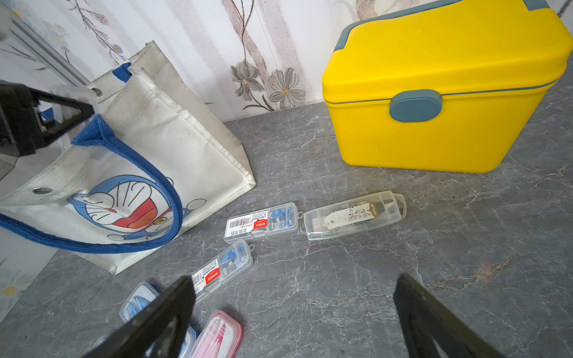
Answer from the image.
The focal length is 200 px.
### Please say if the bag at (185, 139) is on the left or right of the tool. Answer in JSON.
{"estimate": "left"}

### How far is it, along the gripper's heading, from the fingertips to the bag at (185, 139)? Use centimeters. Answer in JSON.
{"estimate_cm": 22.0}

